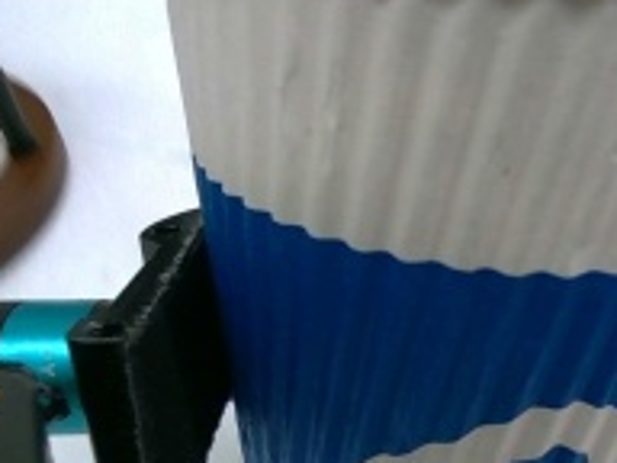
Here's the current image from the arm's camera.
| point <91, 345> z-depth | 6.9 cm |
| the blue-and-white ribbed paper cup at <493, 149>–point <75, 110> distance | 20.6 cm |
| nearer item, point <75, 110> vs point <557, 381> | point <557, 381> |
| range to point <586, 146> | 5.1 cm |
| camera range to the blue-and-white ribbed paper cup at <493, 149> | 5.2 cm |
| point <88, 81>–point <91, 345> distance | 19.5 cm |
| point <40, 348> vs point <88, 81> closest | point <40, 348> |
